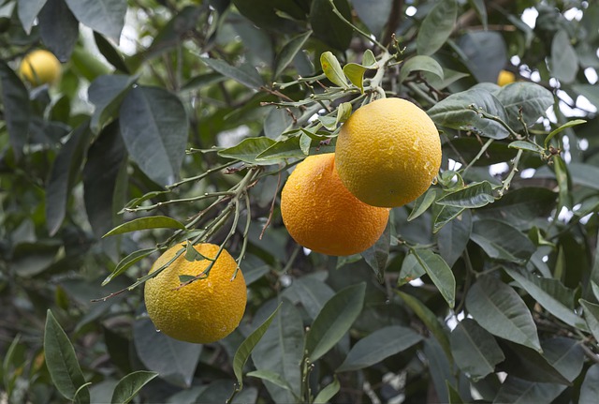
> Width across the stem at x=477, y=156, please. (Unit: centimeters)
Approximately 0.3 centimeters
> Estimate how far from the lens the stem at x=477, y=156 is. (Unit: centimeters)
Approximately 78.9 centimeters
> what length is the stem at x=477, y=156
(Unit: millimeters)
Approximately 35 millimeters
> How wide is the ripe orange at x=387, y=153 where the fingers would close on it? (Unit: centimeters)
Approximately 6.9 centimeters
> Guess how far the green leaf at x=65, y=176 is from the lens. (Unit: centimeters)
Approximately 102.2 centimeters
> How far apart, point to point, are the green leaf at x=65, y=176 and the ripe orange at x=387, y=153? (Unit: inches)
Approximately 17.6 inches
